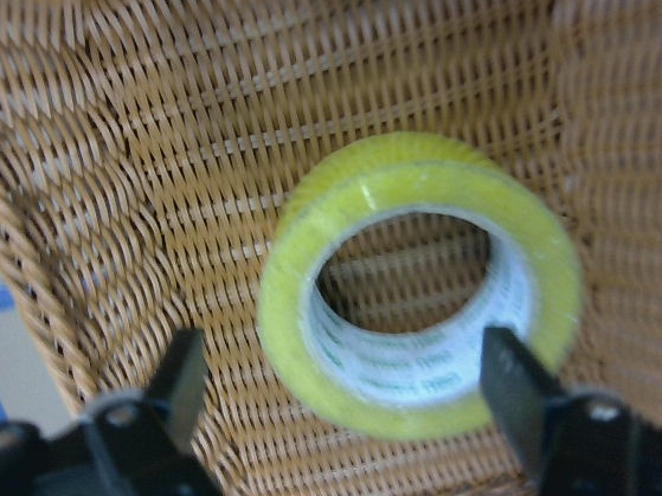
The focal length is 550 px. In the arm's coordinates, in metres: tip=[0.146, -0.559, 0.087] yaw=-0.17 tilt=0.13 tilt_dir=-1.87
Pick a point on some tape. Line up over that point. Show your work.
Tape: at (386, 386)
Going straight down, the gripper lands at: (337, 238)
Gap right in the picture ≈ 0.018 m
Gap up in the picture ≈ -0.047 m
Picture right, in the arm's axes = (cos(yaw), sin(yaw)) = (cos(-0.17), sin(-0.17)) = (0.986, -0.169)
Picture up, in the arm's axes = (-sin(yaw), cos(yaw)) = (0.169, 0.986)
Move = gap right × picture right + gap up × picture up = 0.018 × (0.986, -0.169) + (-0.047) × (0.169, 0.986) = (0.010, -0.049) m
Target = tip + move = (0.146, -0.559) + (0.010, -0.049) = (0.156, -0.608) m
Distance to move = √(0.010² + (-0.049)²) = 0.050 m
Already lined up (within 0.02 m)? 0.050 ≥ 0.02, so no
